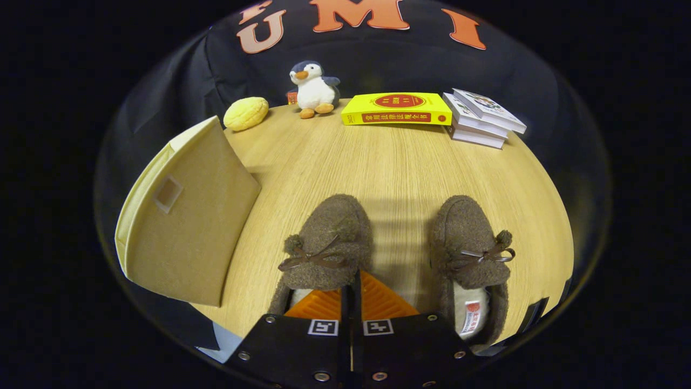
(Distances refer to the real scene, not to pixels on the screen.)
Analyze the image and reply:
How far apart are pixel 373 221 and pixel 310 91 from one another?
46.9 cm

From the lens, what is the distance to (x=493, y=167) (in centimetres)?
28.6

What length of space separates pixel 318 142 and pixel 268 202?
196mm

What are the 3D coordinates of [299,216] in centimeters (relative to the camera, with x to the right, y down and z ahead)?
(-7.7, 2.6, 25.9)

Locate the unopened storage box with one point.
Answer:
(183, 227)

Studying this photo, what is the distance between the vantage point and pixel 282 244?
0.231 metres

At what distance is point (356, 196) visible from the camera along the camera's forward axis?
27.3 centimetres

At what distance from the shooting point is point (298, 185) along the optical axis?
0.302m

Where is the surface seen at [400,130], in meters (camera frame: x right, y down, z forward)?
(0.120, -0.196, 0.382)

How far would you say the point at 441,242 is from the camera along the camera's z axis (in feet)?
0.497

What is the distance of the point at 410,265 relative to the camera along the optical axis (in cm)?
19.8

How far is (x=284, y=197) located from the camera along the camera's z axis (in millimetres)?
286

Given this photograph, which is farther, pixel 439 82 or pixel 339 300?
pixel 439 82

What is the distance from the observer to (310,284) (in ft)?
0.357

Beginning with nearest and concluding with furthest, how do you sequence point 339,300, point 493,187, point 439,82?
point 339,300 < point 493,187 < point 439,82

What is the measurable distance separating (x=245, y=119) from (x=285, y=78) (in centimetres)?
39.3

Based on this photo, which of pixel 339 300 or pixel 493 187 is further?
pixel 493 187

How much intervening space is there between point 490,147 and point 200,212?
59.5 centimetres
